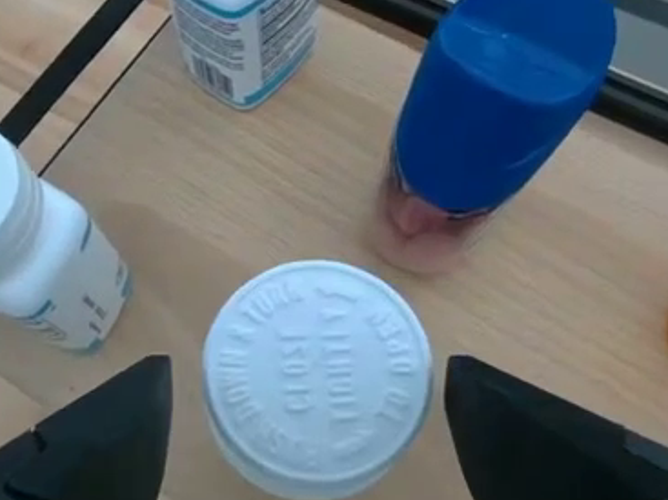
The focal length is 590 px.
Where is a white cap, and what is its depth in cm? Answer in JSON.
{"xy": [317, 380], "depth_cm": 10.6}
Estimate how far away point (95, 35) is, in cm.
21.4
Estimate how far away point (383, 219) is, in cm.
18.9
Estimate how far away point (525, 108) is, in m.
0.132
